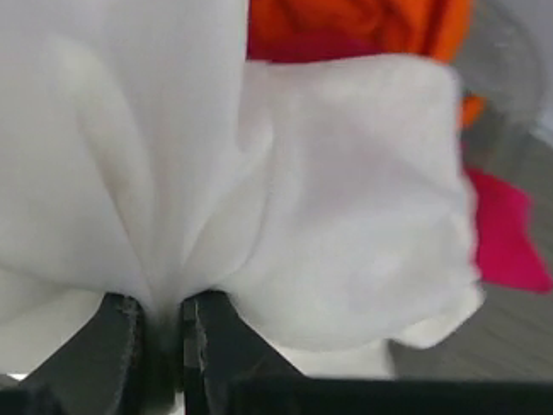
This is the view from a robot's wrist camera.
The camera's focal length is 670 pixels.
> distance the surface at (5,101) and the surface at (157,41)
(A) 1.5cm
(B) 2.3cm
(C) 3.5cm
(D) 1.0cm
C
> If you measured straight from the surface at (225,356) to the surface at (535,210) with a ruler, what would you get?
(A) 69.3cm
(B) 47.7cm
B
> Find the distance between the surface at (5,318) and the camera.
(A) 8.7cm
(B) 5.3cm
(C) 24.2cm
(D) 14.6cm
D
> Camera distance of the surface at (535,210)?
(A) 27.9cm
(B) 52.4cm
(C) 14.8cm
B
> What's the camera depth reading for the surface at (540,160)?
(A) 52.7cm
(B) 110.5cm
A
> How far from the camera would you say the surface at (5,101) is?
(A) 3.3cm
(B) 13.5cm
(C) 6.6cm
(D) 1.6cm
B
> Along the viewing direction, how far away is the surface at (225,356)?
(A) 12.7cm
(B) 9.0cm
B
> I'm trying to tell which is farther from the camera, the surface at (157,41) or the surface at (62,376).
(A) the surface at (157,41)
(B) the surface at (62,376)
A
